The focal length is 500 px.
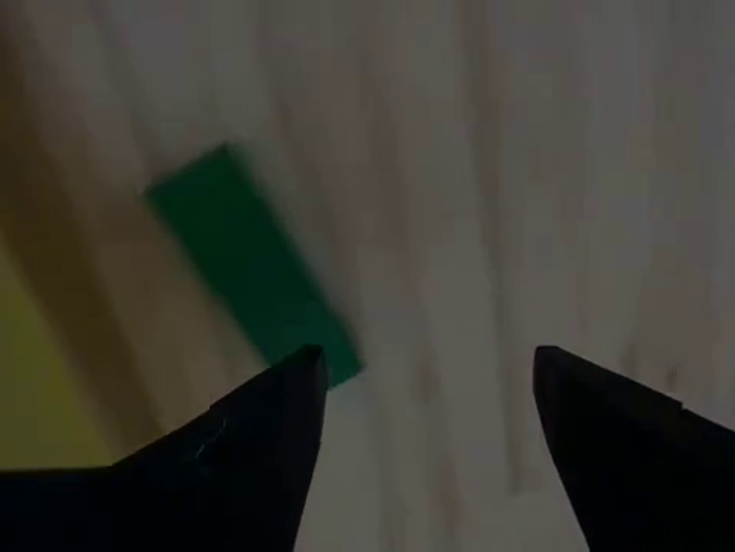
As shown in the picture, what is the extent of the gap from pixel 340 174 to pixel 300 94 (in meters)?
0.03

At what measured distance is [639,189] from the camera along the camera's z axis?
16.5 cm

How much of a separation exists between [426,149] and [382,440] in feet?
0.33

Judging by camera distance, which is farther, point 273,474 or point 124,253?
point 124,253

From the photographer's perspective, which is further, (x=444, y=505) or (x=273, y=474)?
(x=444, y=505)

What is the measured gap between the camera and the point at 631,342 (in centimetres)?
18.3

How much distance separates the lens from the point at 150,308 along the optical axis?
151 millimetres

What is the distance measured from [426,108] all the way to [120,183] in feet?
0.29

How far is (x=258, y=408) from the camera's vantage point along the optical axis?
2.92 inches

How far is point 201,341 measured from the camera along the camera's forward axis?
0.16 m

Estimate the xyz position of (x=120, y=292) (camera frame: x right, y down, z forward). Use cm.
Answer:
(-7.2, 0.5, 14.8)

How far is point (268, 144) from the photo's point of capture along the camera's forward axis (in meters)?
0.14

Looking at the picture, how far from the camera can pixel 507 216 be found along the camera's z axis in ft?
0.53

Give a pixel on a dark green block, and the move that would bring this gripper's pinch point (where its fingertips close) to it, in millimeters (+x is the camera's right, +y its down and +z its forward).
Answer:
(251, 262), offset (-47, -23, 33)

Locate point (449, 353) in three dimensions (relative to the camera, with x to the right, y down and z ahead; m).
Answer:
(0.028, 0.027, 0.172)

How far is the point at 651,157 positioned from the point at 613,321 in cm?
5.9

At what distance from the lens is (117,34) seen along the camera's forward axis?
130mm

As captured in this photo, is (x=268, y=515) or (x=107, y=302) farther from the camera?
(x=107, y=302)
